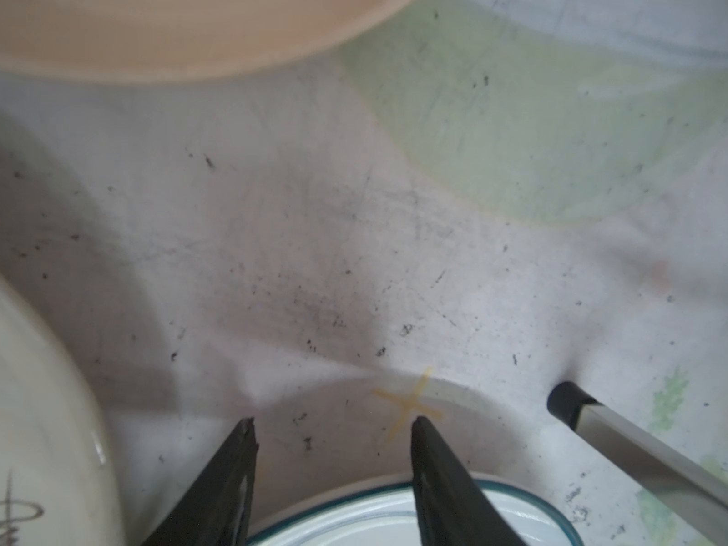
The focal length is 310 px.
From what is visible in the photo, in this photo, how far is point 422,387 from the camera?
120 mm

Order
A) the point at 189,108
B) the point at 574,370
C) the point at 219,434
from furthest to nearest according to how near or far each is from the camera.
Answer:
1. the point at 574,370
2. the point at 219,434
3. the point at 189,108

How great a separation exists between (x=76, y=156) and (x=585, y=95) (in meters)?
0.154

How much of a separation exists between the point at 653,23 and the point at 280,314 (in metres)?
0.153

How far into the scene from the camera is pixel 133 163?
0.074m

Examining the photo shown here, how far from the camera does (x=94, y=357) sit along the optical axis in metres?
0.082

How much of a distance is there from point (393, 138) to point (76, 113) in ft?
0.271

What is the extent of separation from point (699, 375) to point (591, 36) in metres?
0.161

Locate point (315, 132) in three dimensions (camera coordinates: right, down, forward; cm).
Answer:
(-1.4, -3.8, 8.5)

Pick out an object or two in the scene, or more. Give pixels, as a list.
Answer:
- matte cream plate [147, 37]
- teal-rimmed plate [381, 513]

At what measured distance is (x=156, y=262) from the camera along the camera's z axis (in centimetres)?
8.1

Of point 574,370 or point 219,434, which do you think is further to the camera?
point 574,370

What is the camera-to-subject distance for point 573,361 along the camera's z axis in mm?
140

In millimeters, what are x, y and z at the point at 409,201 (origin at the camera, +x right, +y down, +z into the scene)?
(14, -22, 99)

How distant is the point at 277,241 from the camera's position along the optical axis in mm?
90

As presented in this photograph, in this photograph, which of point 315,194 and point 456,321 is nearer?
point 315,194

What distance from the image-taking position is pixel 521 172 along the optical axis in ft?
0.357

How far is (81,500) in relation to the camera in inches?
3.22
